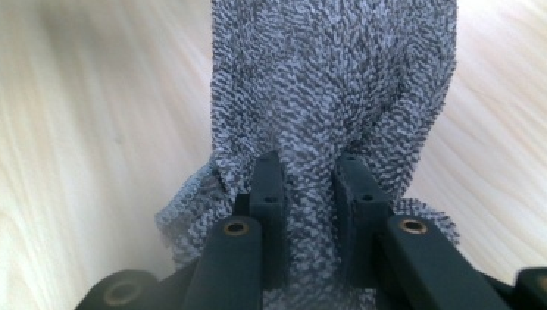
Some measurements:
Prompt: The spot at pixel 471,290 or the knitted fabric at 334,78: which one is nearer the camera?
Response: spot at pixel 471,290

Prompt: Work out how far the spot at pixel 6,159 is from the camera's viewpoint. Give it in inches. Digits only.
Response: 8.6

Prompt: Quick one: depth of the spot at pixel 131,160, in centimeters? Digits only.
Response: 21.9

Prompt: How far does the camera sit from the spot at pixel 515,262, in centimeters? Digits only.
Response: 19.1

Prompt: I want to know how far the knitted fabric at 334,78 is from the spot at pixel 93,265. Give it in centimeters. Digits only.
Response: 17.6

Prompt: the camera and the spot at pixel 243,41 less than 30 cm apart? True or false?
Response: true

